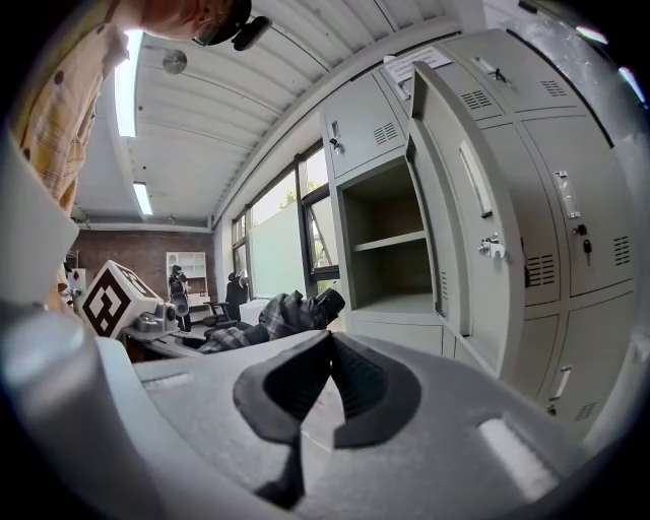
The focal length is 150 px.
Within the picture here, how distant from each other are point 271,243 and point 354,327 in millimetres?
2138

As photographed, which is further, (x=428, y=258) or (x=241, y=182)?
(x=241, y=182)

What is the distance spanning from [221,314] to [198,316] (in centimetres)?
210.8

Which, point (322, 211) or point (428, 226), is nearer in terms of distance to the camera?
point (428, 226)

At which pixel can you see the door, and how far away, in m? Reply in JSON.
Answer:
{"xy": [446, 193], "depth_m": 0.201}

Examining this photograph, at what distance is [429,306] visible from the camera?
38.2 centimetres

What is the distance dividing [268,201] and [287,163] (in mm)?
769

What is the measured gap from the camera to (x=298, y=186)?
1.74 m

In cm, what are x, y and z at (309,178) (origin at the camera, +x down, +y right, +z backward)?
(-97.9, -21.6, -176.9)

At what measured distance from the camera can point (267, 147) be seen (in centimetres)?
168.1

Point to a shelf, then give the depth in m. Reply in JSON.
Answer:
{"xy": [395, 240], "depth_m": 0.430}

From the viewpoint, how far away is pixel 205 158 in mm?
1725

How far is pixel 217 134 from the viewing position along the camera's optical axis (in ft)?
4.60

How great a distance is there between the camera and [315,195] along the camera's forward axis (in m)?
1.60

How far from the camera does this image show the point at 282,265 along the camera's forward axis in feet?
6.98

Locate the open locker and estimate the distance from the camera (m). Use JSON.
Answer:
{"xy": [391, 210], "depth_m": 0.766}

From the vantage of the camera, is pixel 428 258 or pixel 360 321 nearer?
pixel 360 321

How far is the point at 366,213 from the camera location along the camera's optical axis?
0.70 metres

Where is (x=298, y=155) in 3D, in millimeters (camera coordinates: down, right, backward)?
(-1327, -374, -1777)

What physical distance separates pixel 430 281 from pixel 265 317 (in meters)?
0.74
